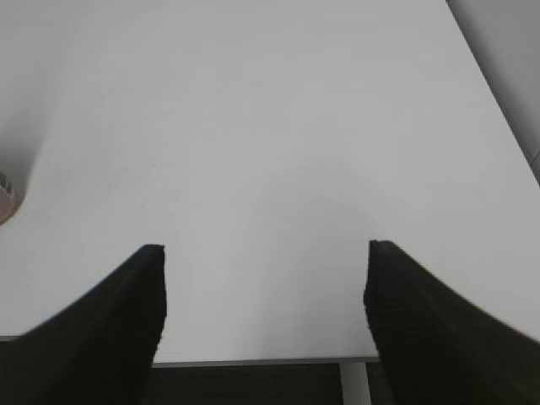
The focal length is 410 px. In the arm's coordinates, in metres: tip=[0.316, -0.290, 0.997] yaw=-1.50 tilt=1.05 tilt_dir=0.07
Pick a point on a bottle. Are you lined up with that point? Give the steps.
Bottle: pixel (8, 196)
Spot straight below the gripper: (264, 401)
Error right in the image ≈ -0.236 m
Error up in the image ≈ 0.176 m
Image right, in the arm's axes = (cos(yaw), sin(yaw)) = (cos(-1.50), sin(-1.50)) = (0.071, -0.997)
Image up, in the arm's axes = (-sin(yaw), cos(yaw)) = (0.997, 0.071)
Move = error right × image right + error up × image up = -0.236 × (0.071, -0.997) + 0.176 × (0.997, 0.071) = (0.159, 0.248) m
Goal = tip + move = (0.316, -0.290) + (0.159, 0.248) = (0.475, -0.042) m
Distance to move = √(0.159² + 0.248²) = 0.295 m
Lined up (within 0.02 m)? 0.295 ≥ 0.02, so no
